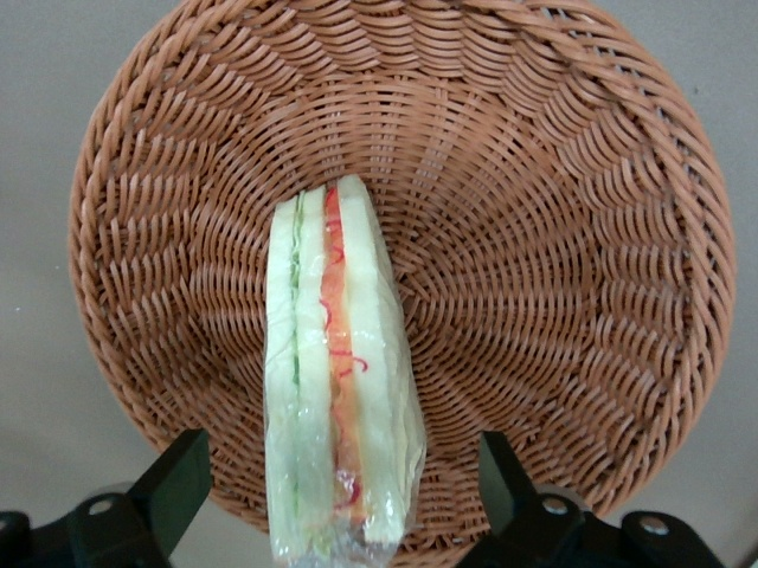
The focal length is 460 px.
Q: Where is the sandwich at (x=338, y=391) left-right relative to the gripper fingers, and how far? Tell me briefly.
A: 0.4 cm to the left, approximately.
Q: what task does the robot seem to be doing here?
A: picking or placing a sandwich at a basket
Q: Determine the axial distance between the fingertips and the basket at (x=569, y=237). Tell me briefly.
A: About 6.7 cm along the axis.
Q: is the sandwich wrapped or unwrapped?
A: It's wrapped in clear plastic.
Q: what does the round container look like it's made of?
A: woven wicker or rattan
